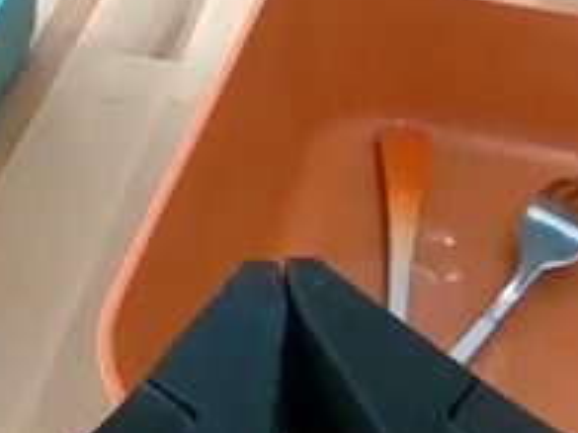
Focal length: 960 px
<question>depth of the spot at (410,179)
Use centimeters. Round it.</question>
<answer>31</answer>
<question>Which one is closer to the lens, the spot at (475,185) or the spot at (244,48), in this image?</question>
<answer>spot at (244,48)</answer>
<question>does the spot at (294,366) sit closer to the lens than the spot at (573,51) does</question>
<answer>Yes.</answer>
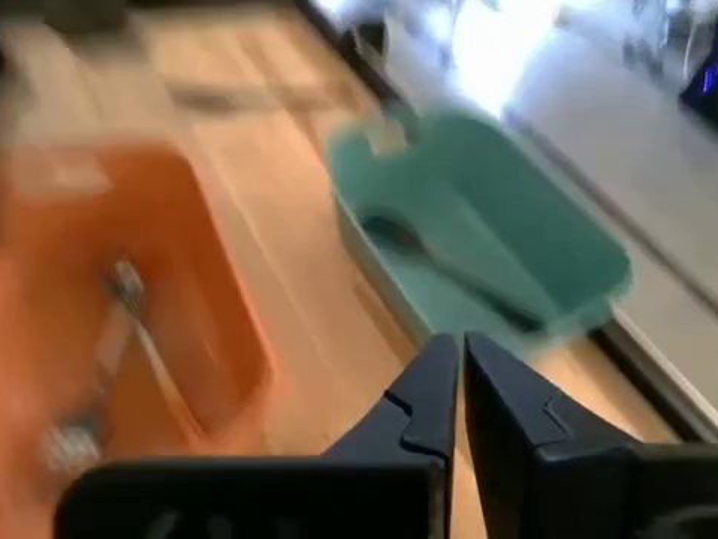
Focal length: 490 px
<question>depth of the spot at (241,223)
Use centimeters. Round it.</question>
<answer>38</answer>
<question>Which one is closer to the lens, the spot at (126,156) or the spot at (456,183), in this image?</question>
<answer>spot at (126,156)</answer>
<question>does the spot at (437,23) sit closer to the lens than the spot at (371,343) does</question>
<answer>No.</answer>
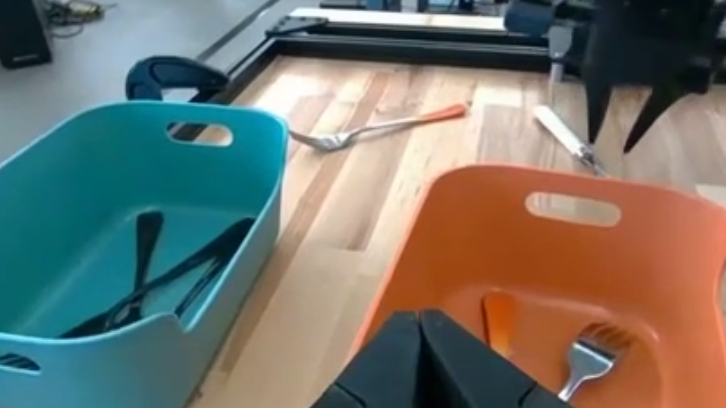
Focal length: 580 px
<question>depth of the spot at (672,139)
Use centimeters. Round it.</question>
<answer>50</answer>
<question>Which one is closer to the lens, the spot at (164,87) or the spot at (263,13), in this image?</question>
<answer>spot at (164,87)</answer>
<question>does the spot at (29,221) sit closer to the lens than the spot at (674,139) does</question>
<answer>Yes.</answer>
